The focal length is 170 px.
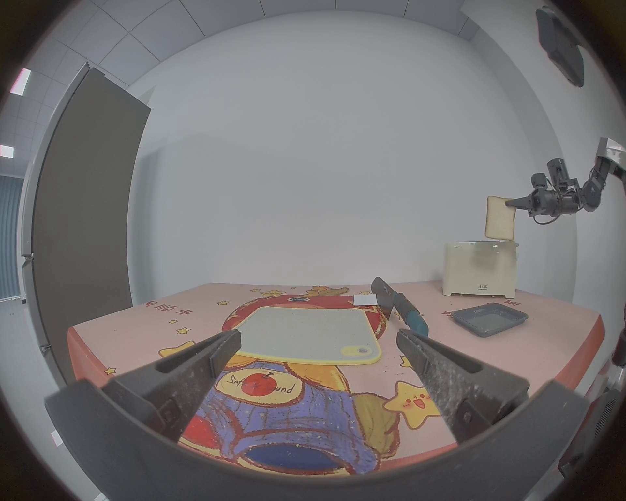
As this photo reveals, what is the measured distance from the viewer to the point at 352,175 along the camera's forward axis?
2.077ft

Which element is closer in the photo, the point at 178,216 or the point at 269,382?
the point at 269,382

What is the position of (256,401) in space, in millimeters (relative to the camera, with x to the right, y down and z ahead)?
(-59, 154, 133)

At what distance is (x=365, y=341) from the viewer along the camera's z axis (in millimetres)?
243

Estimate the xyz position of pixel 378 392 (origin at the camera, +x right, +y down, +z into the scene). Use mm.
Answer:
(68, 150, 141)

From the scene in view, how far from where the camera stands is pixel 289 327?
0.997 feet

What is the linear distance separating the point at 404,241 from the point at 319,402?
632mm

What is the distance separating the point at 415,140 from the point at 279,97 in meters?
0.678

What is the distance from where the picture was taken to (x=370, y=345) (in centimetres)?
23.1

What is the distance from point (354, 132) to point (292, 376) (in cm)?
82.3

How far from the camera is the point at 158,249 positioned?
0.710 meters

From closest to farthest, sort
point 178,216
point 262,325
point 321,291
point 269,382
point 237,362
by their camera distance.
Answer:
point 269,382 → point 237,362 → point 262,325 → point 321,291 → point 178,216

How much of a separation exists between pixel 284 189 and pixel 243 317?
0.503 metres

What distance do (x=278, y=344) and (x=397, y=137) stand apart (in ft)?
2.810

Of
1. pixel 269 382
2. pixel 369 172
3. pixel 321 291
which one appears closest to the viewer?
pixel 269 382

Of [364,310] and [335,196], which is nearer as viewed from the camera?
[364,310]

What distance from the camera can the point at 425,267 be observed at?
61.8 cm

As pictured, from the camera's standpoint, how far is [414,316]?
0.714 feet

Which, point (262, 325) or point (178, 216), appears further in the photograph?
point (178, 216)

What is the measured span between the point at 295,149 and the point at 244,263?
0.521 meters

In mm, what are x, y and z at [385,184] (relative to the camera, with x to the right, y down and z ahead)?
(288, -268, 624)

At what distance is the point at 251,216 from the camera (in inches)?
26.22

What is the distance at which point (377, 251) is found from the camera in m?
0.632
